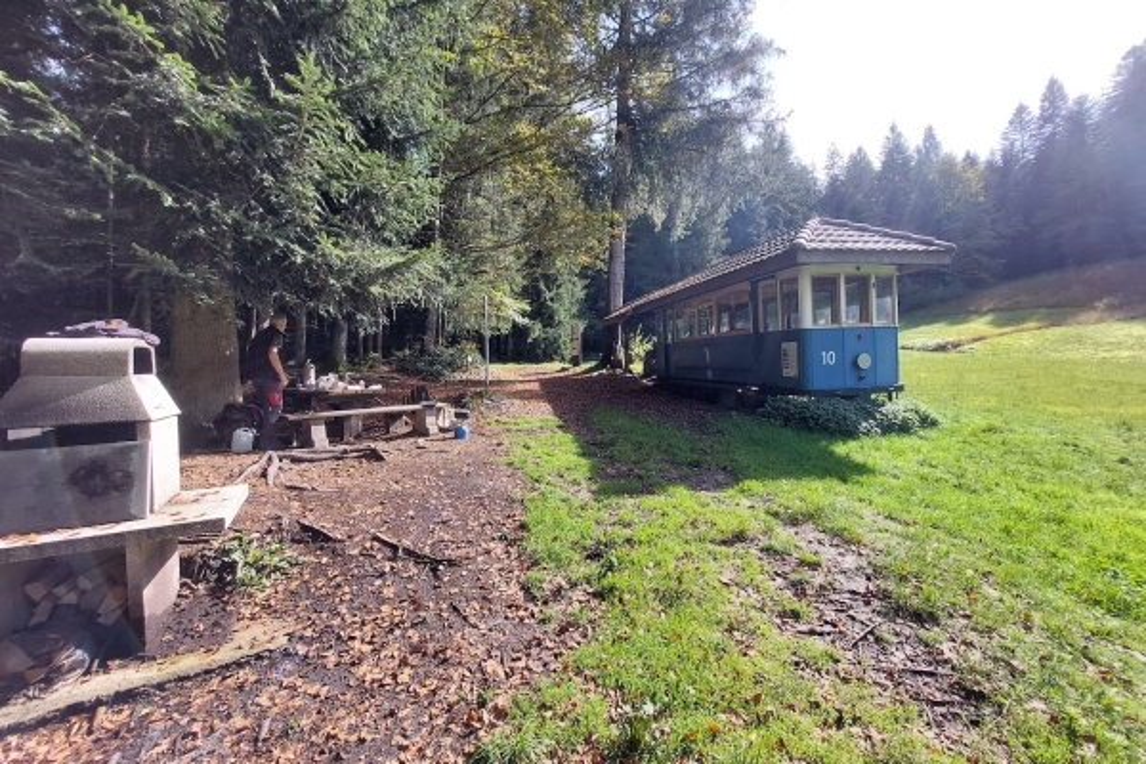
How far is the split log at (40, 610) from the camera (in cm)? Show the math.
Edge pixels: (51, 594), (33, 626)
Physical size ≈ 20.4 cm
Size in pixels = √((51 − 33)² + (626 − 594)²) = 37 px
Focal length ≈ 500 px
Depth = focal length × physical size / size in pixels = 500 × 20.4 / 37 = 275.7 cm
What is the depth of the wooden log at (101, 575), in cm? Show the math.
Edge pixels: (77, 577), (125, 571)
Physical size ≈ 28.7 cm
Size in pixels = √((125 − 77)² + (577 − 571)²) = 48 px
Depth = focal length × physical size / size in pixels = 500 × 28.7 / 48 = 299.0 cm
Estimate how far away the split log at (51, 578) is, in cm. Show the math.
Edge pixels: (26, 595), (69, 563)
Physical size ≈ 30.3 cm
Size in pixels = √((69 − 26)² + (595 − 563)²) = 54 px
Depth = focal length × physical size / size in pixels = 500 × 30.3 / 54 = 280.6 cm
